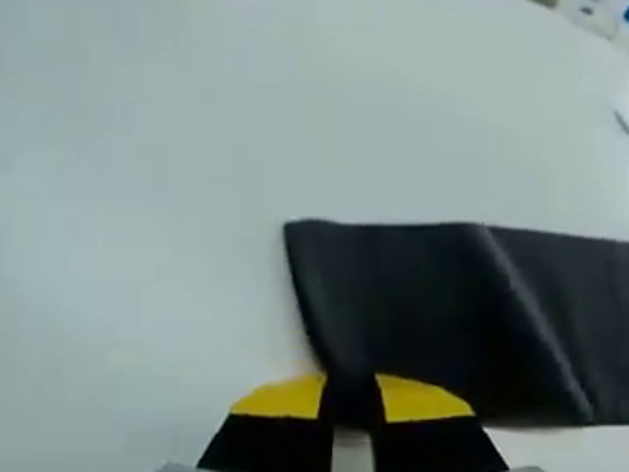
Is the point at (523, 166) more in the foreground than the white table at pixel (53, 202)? Nope.
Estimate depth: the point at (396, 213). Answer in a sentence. The distance between the lens and the point at (396, 213) is 18.5 cm.
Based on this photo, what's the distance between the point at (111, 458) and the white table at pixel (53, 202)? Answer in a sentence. The actual distance between the point at (111, 458) and the white table at pixel (53, 202) is close to 11.6 cm.
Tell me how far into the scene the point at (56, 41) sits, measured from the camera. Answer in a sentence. The camera is separated from the point at (56, 41) by 25.0 cm.
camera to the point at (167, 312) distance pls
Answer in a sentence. The depth of the point at (167, 312) is 13.6 cm.
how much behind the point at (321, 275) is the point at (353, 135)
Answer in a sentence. The offset in depth of the point at (353, 135) relative to the point at (321, 275) is 6.6 cm.
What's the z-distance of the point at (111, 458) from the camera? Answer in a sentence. The image puts the point at (111, 458) at a depth of 9.9 cm.
